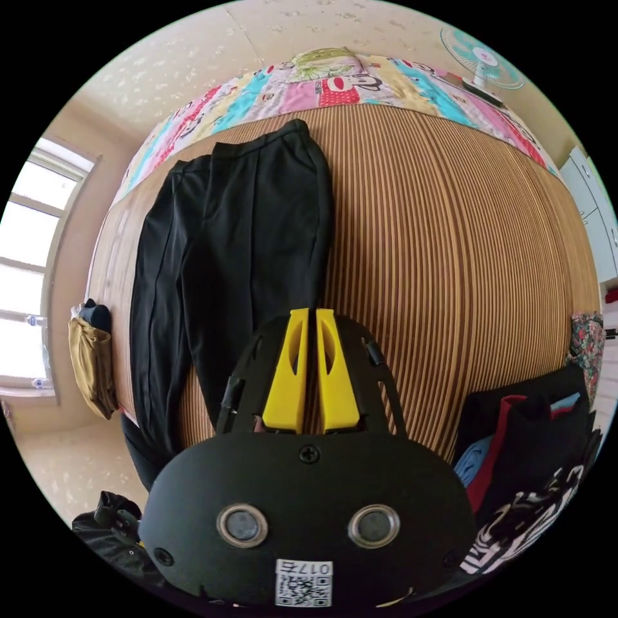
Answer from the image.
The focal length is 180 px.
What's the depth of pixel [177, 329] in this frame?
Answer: Depth: 24.5 cm.
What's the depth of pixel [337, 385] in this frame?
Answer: Depth: 7.1 cm.
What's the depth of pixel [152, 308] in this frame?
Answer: Depth: 28.3 cm.
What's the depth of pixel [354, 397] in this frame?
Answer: Depth: 6.7 cm.
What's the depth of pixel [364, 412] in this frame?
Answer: Depth: 6.1 cm.
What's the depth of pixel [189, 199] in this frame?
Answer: Depth: 25.0 cm.
